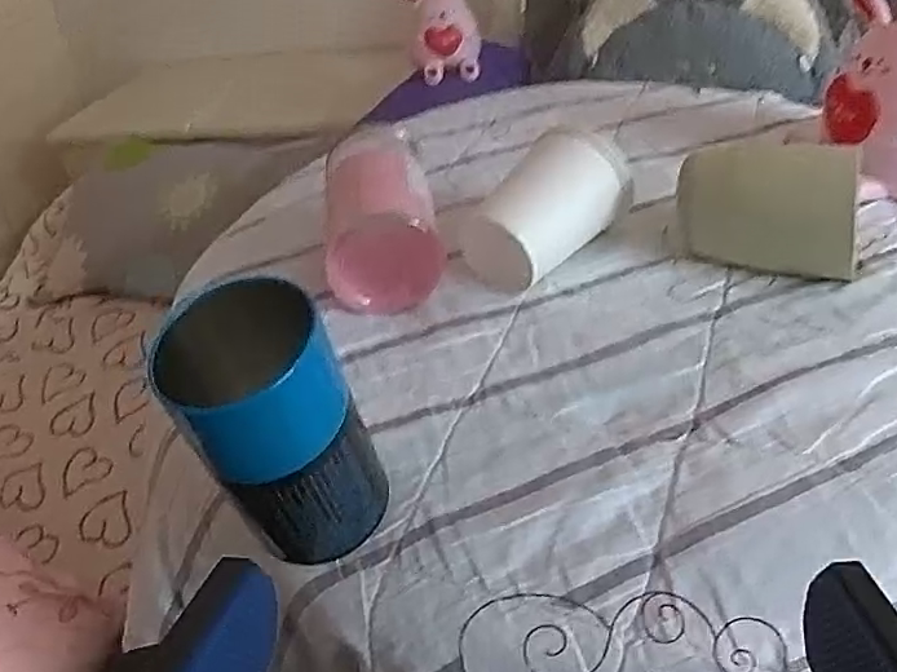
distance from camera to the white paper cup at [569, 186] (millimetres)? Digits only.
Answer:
447
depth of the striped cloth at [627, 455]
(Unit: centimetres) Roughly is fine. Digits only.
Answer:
35
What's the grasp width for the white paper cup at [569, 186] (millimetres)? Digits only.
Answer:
58
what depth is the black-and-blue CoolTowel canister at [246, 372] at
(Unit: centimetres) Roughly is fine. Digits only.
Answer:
27
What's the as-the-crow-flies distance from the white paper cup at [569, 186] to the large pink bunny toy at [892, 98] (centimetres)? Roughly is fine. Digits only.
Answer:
23
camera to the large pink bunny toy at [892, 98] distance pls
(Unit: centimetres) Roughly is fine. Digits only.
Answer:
47
